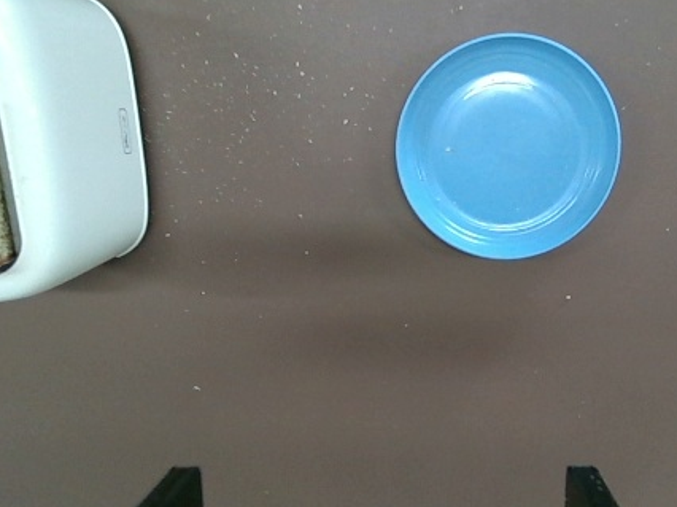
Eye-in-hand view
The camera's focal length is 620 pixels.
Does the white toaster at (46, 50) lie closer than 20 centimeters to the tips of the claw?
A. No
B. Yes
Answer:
A
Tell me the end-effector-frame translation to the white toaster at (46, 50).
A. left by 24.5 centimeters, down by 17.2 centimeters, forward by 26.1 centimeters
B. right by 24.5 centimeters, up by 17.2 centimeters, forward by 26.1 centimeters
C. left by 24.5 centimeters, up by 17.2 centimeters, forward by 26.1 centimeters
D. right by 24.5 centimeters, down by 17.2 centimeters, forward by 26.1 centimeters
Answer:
C
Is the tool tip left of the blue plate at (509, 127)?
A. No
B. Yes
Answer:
B
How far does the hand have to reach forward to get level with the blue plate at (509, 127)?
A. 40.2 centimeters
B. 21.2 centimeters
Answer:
A
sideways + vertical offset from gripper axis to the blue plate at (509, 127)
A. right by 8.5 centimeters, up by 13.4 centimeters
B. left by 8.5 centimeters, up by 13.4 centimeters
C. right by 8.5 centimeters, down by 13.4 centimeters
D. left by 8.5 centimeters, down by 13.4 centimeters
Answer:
A
